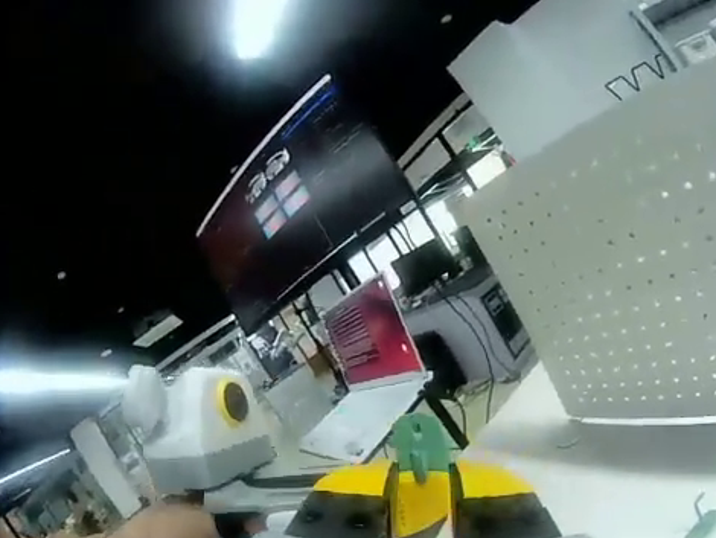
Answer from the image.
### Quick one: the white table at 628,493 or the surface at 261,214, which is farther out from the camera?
the surface at 261,214

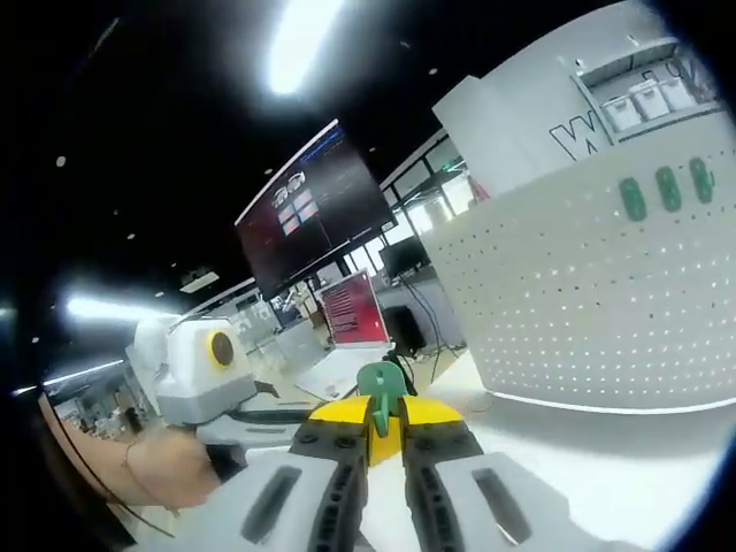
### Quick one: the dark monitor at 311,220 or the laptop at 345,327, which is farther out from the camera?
the laptop

